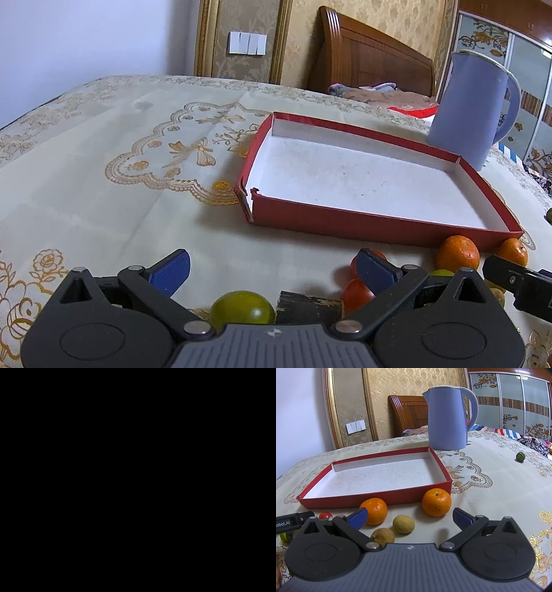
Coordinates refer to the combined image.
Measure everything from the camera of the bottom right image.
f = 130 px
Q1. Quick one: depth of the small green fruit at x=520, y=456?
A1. 29.4 cm

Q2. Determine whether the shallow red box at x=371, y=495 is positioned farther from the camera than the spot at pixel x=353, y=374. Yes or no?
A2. No

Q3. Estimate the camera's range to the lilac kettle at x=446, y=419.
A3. 39.3 cm

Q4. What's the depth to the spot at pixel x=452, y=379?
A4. 188.1 cm

